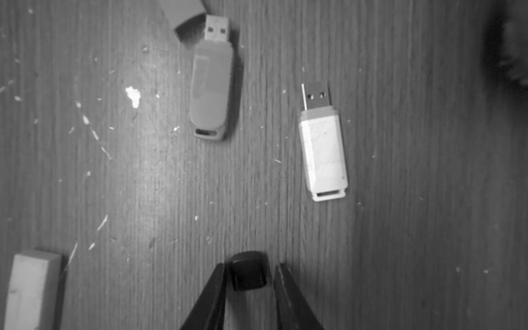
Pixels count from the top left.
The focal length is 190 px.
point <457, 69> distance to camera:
3.7 inches
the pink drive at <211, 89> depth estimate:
3.4 inches
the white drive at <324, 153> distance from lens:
3.4 inches
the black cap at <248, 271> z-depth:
3.5 inches
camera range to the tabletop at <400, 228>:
3.7 inches
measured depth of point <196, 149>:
3.8 inches
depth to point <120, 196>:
3.8 inches
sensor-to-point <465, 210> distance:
3.7 inches
